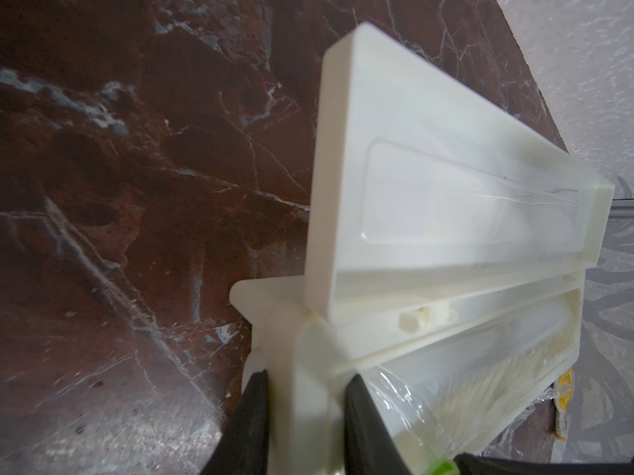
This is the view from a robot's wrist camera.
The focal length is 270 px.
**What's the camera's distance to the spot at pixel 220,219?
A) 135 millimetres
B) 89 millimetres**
A

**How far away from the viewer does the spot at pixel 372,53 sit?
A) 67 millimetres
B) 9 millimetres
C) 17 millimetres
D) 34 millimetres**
A

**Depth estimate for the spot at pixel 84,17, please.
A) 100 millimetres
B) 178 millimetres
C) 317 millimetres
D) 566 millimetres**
A

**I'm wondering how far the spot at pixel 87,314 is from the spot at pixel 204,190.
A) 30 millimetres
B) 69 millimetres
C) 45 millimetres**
B

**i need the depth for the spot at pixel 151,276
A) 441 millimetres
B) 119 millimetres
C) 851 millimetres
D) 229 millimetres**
B

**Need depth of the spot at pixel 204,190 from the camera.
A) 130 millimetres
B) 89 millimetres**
A

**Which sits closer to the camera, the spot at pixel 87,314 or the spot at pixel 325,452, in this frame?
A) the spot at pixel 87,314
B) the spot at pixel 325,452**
B

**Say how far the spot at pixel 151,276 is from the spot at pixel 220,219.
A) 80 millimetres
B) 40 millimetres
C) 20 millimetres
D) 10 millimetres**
B

